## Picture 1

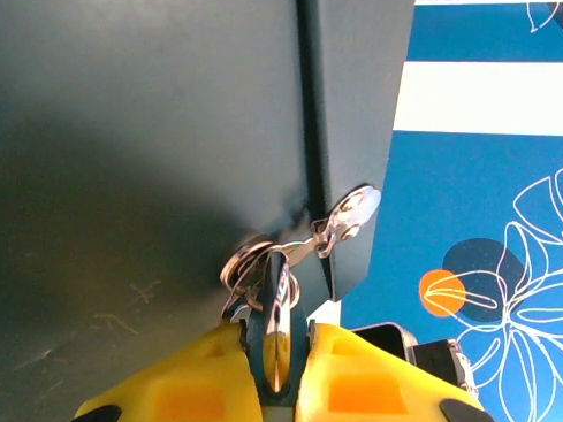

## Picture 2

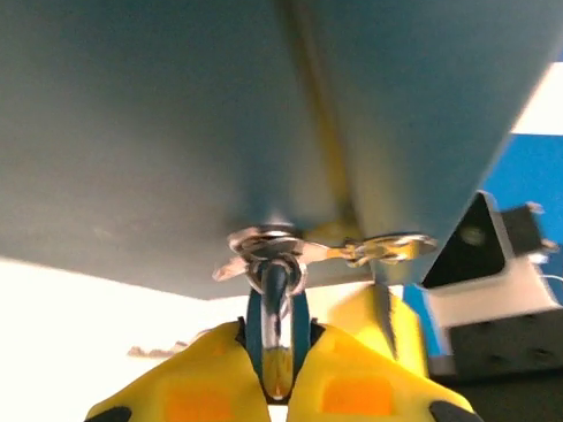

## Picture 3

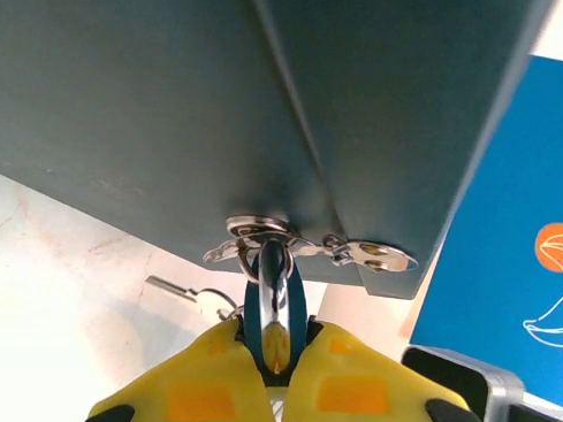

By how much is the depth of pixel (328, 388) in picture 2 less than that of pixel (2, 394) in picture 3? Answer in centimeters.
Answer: 6.9 centimeters
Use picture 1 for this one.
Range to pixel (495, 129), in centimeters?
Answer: 65.0 centimeters
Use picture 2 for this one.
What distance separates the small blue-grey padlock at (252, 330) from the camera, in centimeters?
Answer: 8.3 centimeters
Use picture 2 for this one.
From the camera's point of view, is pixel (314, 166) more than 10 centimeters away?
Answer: No
